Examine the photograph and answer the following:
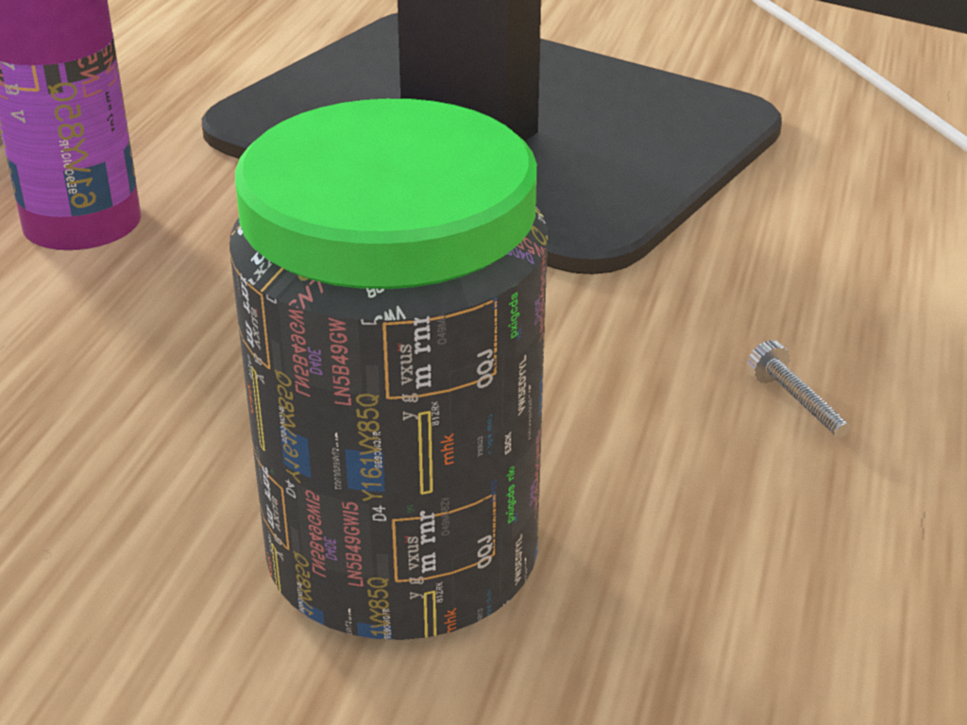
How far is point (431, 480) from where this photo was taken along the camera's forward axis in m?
0.348

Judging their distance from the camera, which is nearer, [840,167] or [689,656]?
[689,656]

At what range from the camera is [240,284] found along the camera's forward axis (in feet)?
1.112

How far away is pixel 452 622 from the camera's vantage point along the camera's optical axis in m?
0.379

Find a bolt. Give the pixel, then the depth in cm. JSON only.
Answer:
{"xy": [775, 367], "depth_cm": 47.4}

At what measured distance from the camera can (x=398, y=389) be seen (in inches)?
13.02

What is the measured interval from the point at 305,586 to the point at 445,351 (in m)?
0.089

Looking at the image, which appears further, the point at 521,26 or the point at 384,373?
the point at 521,26

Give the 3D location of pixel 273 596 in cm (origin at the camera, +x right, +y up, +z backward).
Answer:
(-5.9, -6.6, -40.0)

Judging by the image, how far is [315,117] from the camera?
14.11 inches

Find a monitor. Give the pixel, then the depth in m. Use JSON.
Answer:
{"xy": [585, 126], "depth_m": 0.620}

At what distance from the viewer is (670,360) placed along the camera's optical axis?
0.494 meters

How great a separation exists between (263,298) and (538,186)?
26.3cm

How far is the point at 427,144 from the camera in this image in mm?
346

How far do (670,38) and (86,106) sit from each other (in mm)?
323

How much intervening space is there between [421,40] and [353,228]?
0.988 feet

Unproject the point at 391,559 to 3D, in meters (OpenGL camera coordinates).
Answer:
(-0.023, -0.050, -0.361)

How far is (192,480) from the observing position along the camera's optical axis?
0.441 m

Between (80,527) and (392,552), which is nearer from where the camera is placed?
(392,552)
